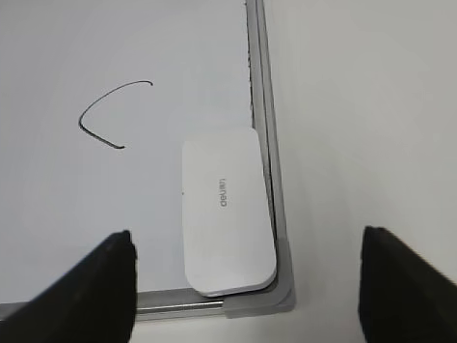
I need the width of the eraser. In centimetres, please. approx. 6.3 centimeters
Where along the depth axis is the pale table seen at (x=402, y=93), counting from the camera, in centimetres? approx. 41.9 centimeters
